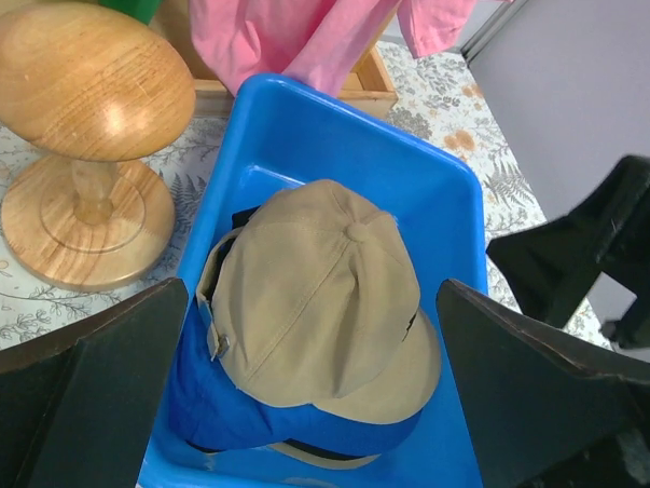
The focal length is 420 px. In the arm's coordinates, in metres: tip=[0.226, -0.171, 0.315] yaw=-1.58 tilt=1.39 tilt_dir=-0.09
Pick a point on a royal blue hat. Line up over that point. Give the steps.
Royal blue hat: at (243, 412)
Spot straight below the gripper: (193, 383)
Offset right in the picture: about 0.041 m
Offset up in the picture: about -0.021 m
Picture right, in the arm's axes = (cos(yaw), sin(yaw)) = (cos(-1.58), sin(-1.58)) = (-0.009, -1.000)
Picture up, in the arm's axes = (-sin(yaw), cos(yaw)) = (1.000, -0.009)
Move = offset right * picture right + offset up * picture up = 0.041 * (-0.009, -1.000) + (-0.021) * (1.000, -0.009) = (-0.021, -0.041) m
Target = tip + move = (0.226, -0.171) + (-0.021, -0.041) = (0.205, -0.212) m
Length of the move = sqrt((-0.021)^2 + (-0.041)^2) = 0.046 m
Lined up to begin with (within 0.02 m)? 0.046 >= 0.02, so no
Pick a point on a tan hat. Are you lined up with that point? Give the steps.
Tan hat: at (318, 261)
Spot straight below the gripper: (193, 383)
Offset right in the picture: about 0.055 m
Offset up in the picture: about 0.069 m
Picture right, in the arm's axes = (cos(yaw), sin(yaw)) = (cos(-1.58), sin(-1.58)) = (-0.009, -1.000)
Picture up, in the arm's axes = (-sin(yaw), cos(yaw)) = (1.000, -0.009)
Move = offset right * picture right + offset up * picture up = 0.055 * (-0.009, -1.000) + 0.069 * (1.000, -0.009) = (0.069, -0.056) m
Target = tip + move = (0.226, -0.171) + (0.069, -0.056) = (0.295, -0.227) m
Length of the move = sqrt(0.069^2 + (-0.056)^2) = 0.089 m
Lined up (within 0.02 m)? 0.089 >= 0.02, so no
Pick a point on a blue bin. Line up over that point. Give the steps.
Blue bin: at (404, 153)
Spot straight below the gripper: (193, 383)
Offset right in the picture: about 0.205 m
Offset up in the picture: about 0.276 m
Picture right, in the arm's axes = (cos(yaw), sin(yaw)) = (cos(-1.58), sin(-1.58)) = (-0.009, -1.000)
Picture up, in the arm's axes = (-sin(yaw), cos(yaw)) = (1.000, -0.009)
Move = offset right * picture right + offset up * picture up = 0.205 * (-0.009, -1.000) + 0.276 * (1.000, -0.009) = (0.274, -0.207) m
Target = tip + move = (0.226, -0.171) + (0.274, -0.207) = (0.500, -0.378) m
Length of the move = sqrt(0.274^2 + (-0.207)^2) = 0.343 m
Lined up to begin with (within 0.02 m)? 0.343 >= 0.02, so no
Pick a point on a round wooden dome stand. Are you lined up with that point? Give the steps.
Round wooden dome stand: at (81, 89)
Spot straight below the gripper: (193, 383)
Offset right in the picture: about -0.107 m
Offset up in the picture: about 0.126 m
Picture right, in the arm's axes = (cos(yaw), sin(yaw)) = (cos(-1.58), sin(-1.58)) = (-0.009, -1.000)
Picture up, in the arm's axes = (-sin(yaw), cos(yaw)) = (1.000, -0.009)
Move = offset right * picture right + offset up * picture up = -0.107 * (-0.009, -1.000) + 0.126 * (1.000, -0.009) = (0.127, 0.106) m
Target = tip + move = (0.226, -0.171) + (0.127, 0.106) = (0.353, -0.065) m
Length of the move = sqrt(0.127^2 + 0.106^2) = 0.165 m
Lined up (within 0.02 m)? 0.165 >= 0.02, so no
